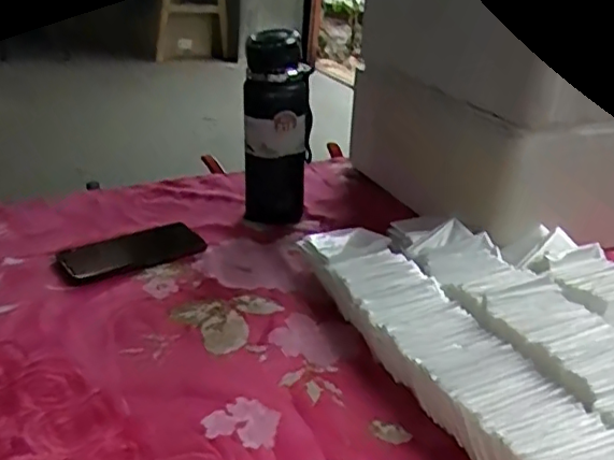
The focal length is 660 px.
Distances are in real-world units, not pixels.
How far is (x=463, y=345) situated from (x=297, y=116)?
0.342 meters

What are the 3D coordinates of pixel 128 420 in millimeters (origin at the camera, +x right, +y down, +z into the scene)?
(-147, 157, 541)

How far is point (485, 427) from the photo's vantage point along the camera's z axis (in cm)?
48.3

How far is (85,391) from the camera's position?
0.558 metres

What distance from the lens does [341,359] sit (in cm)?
61.0

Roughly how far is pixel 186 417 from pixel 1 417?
0.146 meters

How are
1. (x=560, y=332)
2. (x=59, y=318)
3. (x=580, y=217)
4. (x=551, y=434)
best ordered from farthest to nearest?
1. (x=580, y=217)
2. (x=59, y=318)
3. (x=560, y=332)
4. (x=551, y=434)

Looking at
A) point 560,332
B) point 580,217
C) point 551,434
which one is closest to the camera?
point 551,434

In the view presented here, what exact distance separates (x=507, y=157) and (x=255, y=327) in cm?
33.3

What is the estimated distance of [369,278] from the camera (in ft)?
2.156

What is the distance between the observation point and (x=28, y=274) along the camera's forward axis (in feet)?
2.368

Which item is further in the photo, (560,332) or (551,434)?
(560,332)

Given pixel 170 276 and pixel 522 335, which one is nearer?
pixel 522 335

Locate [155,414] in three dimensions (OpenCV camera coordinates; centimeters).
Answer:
(-12.4, 15.0, 53.6)

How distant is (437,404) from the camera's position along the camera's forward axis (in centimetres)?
52.9

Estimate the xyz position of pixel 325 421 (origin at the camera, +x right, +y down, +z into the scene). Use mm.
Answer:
(15, 158, 541)

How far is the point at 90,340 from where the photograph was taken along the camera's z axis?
618 millimetres

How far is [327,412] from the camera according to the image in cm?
55.3

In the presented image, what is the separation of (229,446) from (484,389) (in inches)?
8.10

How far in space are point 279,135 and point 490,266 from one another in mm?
283

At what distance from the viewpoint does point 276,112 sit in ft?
2.513

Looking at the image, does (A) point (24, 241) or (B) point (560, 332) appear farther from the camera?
(A) point (24, 241)

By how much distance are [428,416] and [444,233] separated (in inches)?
9.35
